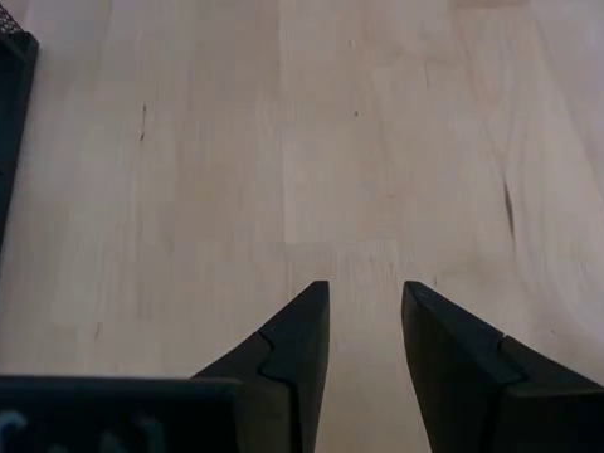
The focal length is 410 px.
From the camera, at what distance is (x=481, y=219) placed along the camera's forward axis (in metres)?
0.172

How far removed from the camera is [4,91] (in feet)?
0.672

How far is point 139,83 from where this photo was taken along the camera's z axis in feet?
0.688

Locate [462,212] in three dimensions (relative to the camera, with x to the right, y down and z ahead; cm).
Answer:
(6.9, -0.6, 17.3)

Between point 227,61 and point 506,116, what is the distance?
14.3 cm

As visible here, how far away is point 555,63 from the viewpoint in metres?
0.205

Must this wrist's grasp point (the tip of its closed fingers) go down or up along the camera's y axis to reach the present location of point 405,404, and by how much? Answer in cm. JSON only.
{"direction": "down", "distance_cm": 4.4}

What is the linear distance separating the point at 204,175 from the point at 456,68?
0.137 m

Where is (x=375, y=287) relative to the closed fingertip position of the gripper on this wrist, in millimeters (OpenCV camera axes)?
(15, 4, 53)

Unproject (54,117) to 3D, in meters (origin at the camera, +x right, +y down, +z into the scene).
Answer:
(-0.120, -0.053, 0.203)

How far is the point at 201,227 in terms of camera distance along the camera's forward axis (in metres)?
0.176

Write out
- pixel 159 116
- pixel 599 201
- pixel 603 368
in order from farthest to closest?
pixel 159 116 → pixel 599 201 → pixel 603 368

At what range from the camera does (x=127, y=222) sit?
0.585 ft

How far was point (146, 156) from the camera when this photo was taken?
191mm

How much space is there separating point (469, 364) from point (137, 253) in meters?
0.145

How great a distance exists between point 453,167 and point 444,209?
0.022m

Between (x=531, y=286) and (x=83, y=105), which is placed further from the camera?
(x=83, y=105)

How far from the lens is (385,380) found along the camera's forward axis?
14.8 cm

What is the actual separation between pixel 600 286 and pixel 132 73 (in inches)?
9.35

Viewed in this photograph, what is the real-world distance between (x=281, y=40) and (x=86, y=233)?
13.7cm

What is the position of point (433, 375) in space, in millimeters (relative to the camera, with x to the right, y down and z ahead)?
(25, 28, 76)

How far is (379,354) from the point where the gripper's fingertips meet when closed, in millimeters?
53

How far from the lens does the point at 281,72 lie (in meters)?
0.209

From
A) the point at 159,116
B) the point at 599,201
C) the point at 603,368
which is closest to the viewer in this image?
the point at 603,368

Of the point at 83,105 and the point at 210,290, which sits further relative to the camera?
the point at 83,105

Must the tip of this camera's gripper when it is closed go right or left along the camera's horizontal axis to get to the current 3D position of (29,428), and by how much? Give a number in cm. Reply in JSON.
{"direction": "left", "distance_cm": 3.9}

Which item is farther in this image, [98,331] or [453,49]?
[453,49]
